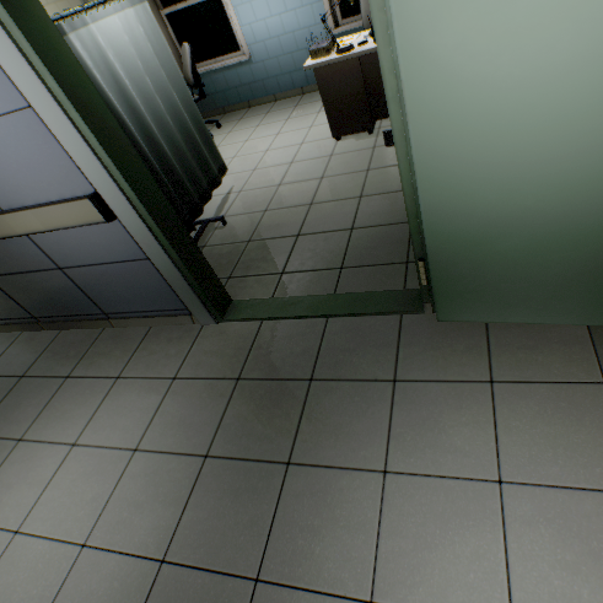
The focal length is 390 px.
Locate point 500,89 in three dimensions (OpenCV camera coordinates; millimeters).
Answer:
(701, -745, 1321)

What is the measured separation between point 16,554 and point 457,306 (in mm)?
2704

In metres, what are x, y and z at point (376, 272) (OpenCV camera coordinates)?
(0.56, -0.22, 2.82)

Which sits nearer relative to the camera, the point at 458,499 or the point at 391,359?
the point at 458,499

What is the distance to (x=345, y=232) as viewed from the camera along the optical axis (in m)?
3.30

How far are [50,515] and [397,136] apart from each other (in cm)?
269

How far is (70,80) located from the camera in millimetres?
1988

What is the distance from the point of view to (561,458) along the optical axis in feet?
5.18

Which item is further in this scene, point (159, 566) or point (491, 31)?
point (159, 566)

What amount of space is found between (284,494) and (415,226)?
58.1 inches

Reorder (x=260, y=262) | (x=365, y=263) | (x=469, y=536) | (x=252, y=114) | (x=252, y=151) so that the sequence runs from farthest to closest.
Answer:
(x=252, y=114) > (x=252, y=151) > (x=260, y=262) > (x=365, y=263) > (x=469, y=536)

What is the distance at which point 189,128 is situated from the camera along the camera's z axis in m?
3.97

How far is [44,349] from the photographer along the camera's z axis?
3551 mm

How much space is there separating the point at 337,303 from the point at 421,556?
5.08 feet

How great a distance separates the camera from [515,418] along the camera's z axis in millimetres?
1764

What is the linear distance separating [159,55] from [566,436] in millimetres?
4292

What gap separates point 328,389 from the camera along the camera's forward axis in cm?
225

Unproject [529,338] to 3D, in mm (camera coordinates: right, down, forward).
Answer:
(1244, 199, 2023)

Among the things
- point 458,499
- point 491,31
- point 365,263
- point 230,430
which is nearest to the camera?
point 491,31

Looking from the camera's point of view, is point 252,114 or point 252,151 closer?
point 252,151

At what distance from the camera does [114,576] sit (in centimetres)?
193

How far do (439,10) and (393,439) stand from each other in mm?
1752

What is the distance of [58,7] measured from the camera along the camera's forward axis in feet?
19.2
